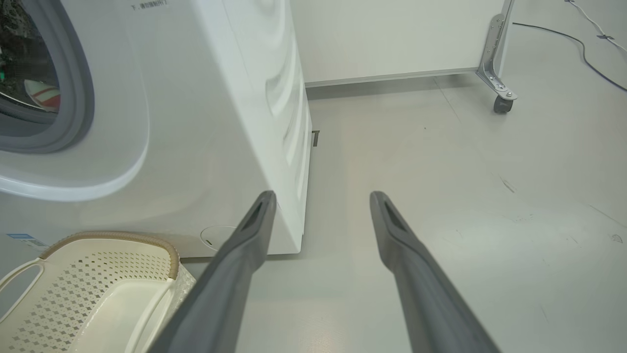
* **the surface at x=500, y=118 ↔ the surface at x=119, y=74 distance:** 831 mm
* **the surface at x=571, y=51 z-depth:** 866 mm
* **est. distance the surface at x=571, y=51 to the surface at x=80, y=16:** 1409 mm
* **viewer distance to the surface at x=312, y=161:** 634 mm
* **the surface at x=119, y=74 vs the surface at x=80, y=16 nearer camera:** the surface at x=80, y=16
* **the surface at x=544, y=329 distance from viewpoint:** 319 mm
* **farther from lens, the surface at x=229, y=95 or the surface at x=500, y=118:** the surface at x=500, y=118
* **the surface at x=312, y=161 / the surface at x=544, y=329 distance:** 519 mm
